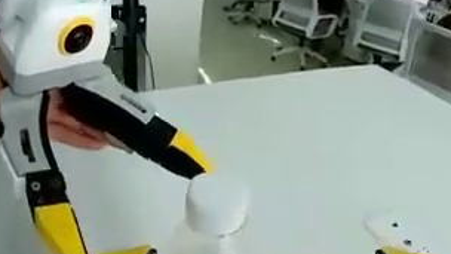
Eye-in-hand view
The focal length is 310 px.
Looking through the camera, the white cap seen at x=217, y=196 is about 0.15 metres away.
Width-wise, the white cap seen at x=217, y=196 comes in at 0.03 metres.
